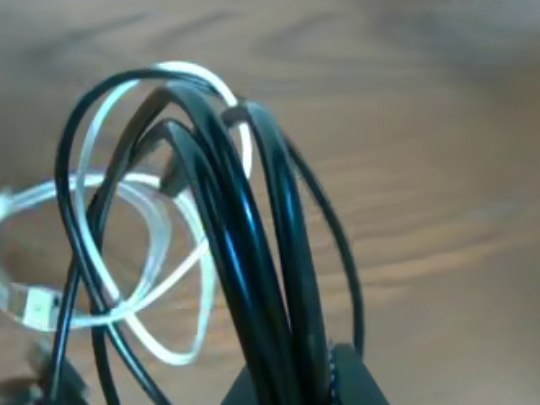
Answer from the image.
estimated depth of the spot at <212, 298> ... 15 inches
the spot at <537, 333>-the spot at <410, 392> closer to camera ... The spot at <410, 392>
the spot at <436, 371> / the spot at <464, 231> distance ... 5 inches
the spot at <48, 108> distance from viewpoint ... 15 inches
distance camera to the spot at <464, 231> ... 20 inches
the spot at <522, 49> observed depth ... 26 inches
measured depth of the spot at <436, 371> ... 17 inches
